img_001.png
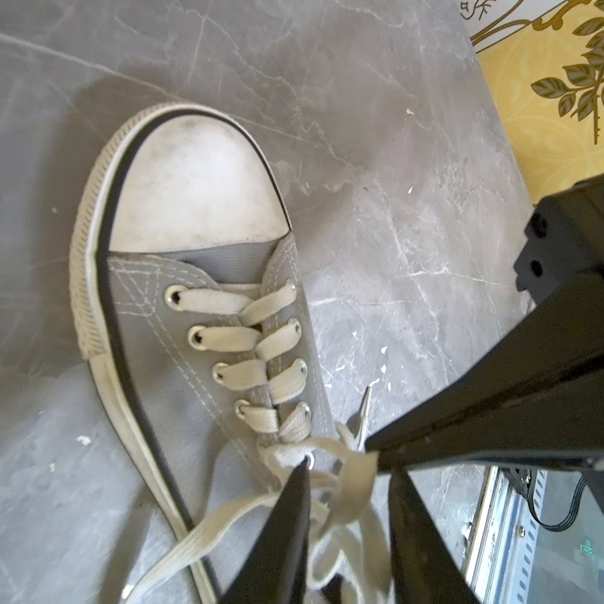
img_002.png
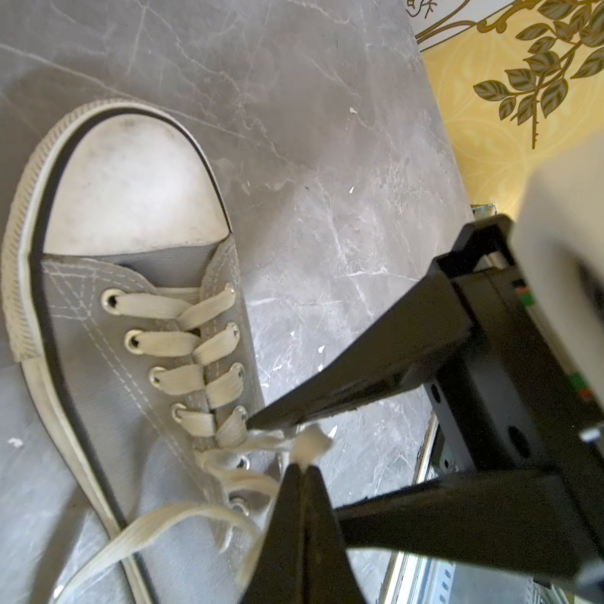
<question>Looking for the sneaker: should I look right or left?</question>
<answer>left</answer>
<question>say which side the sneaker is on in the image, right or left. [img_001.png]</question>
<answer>left</answer>
